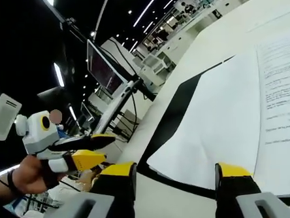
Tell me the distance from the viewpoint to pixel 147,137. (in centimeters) ~40.9 centimeters
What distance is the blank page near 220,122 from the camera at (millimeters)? ~187 millimeters
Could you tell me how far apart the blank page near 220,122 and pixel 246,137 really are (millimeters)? ~60 millimeters
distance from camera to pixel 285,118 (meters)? ~0.089 meters
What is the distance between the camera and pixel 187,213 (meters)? ~0.135 meters
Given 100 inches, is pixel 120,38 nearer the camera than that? nope
